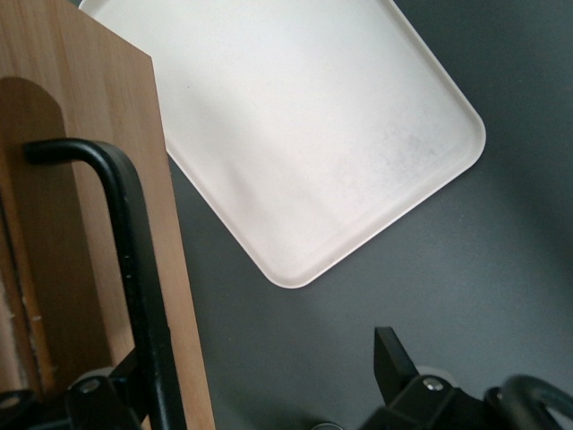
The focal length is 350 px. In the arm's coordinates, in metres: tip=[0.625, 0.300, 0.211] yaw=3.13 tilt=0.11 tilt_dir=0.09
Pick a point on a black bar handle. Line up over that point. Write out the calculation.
Black bar handle: at (116, 172)
Where the gripper would land: (306, 234)
Error right in the image ≈ -0.040 m
Error up in the image ≈ 0.075 m
Image right, in the arm's axes = (cos(yaw), sin(yaw)) = (cos(3.13), sin(3.13)) = (-1.000, 0.012)
Image up, in the arm's axes = (-sin(yaw), cos(yaw)) = (-0.012, -1.000)
Move = error right × image right + error up × image up = -0.040 × (-1.000, 0.012) + 0.075 × (-0.012, -1.000) = (0.039, -0.075) m
New position = tip + move = (0.625, 0.300) + (0.039, -0.075) = (0.664, 0.225) m
Length of the move = √(0.039² + (-0.075)²) = 0.085 m
Lined up before the move (within 0.02 m)? 0.085 ≥ 0.02, so no
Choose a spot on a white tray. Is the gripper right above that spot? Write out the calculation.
White tray: at (315, 120)
Where the gripper would land: (306, 234)
Error right in the image ≈ 0.012 m
Error up in the image ≈ 0.121 m
Image right, in the arm's axes = (cos(yaw), sin(yaw)) = (cos(3.13), sin(3.13)) = (-1.000, 0.012)
Image up, in the arm's axes = (-sin(yaw), cos(yaw)) = (-0.012, -1.000)
Move = error right × image right + error up × image up = 0.012 × (-1.000, 0.012) + 0.121 × (-0.012, -1.000) = (-0.013, -0.121) m
New position = tip + move = (0.625, 0.300) + (-0.013, -0.121) = (0.612, 0.179) m
Length of the move = √((-0.013)² + (-0.121)²) = 0.122 m
Lined up (within 0.02 m)? 0.122 ≥ 0.02, so no
